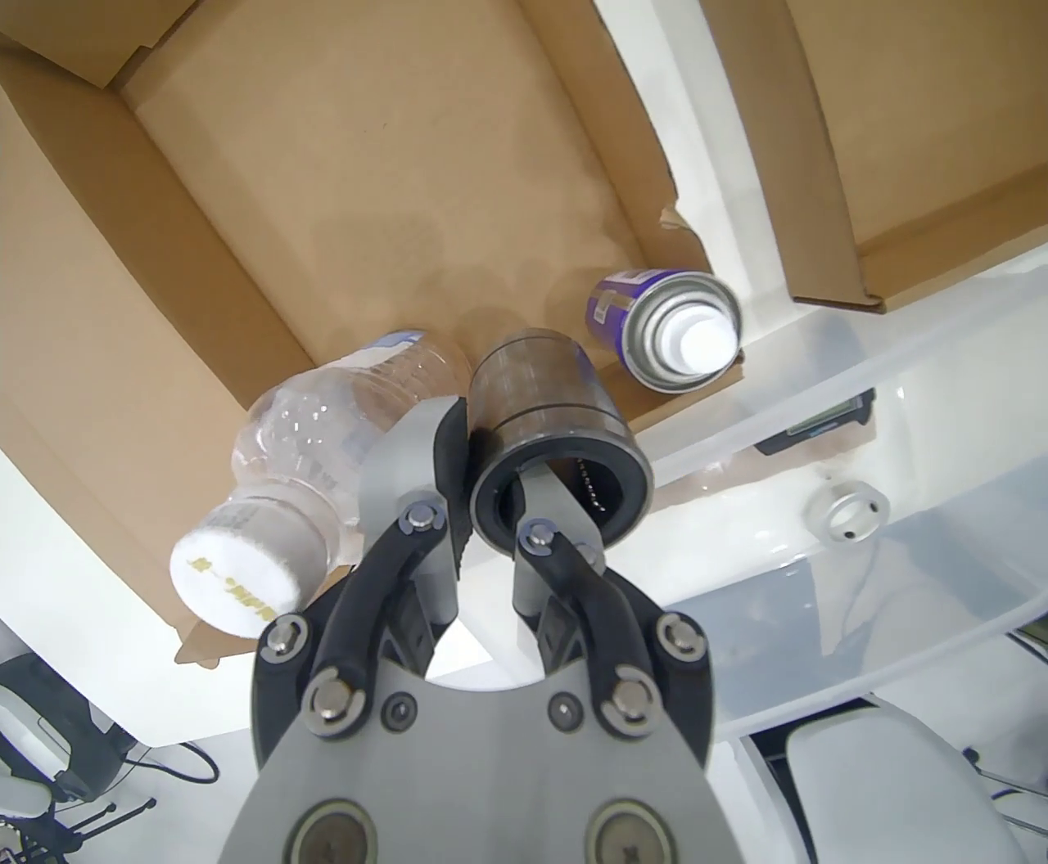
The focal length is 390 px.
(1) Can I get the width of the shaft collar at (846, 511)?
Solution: Roughly 2.1in
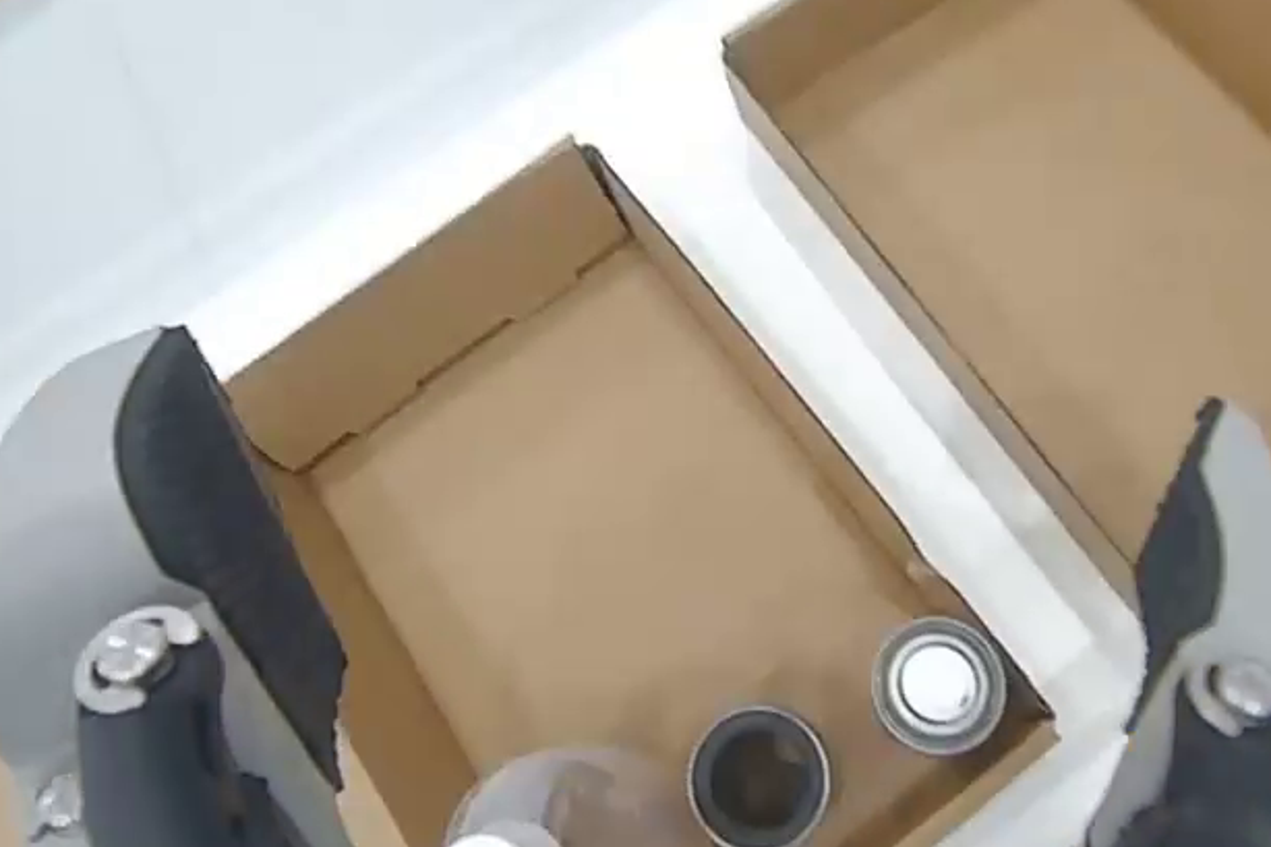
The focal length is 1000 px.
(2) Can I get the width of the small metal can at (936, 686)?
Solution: Roughly 1.7in
